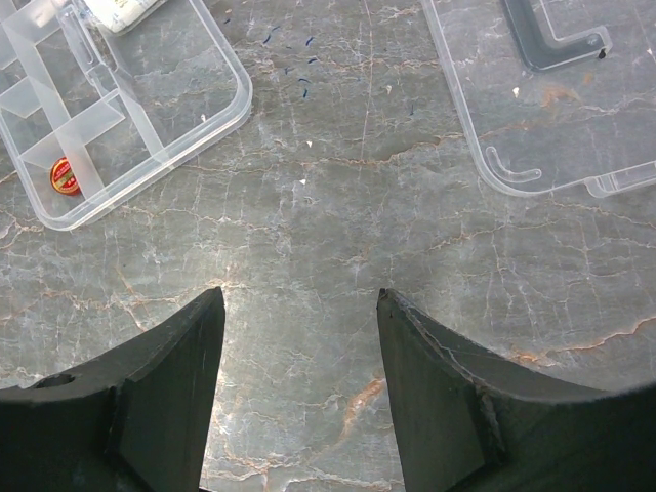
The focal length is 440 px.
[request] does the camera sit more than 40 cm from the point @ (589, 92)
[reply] No.
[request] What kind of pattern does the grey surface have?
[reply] Marble-like veining
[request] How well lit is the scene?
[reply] The scene is well lit, with the surface details easy to see.
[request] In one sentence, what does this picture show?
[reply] Two black gripper fingers reach over a grey, marble-patterned surface with a clear plastic compartment tray at the upper left, another clear plastic piece at the upper right, and small scraps scattered between them.
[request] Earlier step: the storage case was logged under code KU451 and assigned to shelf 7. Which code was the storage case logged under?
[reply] The storage case was logged under code KU451.
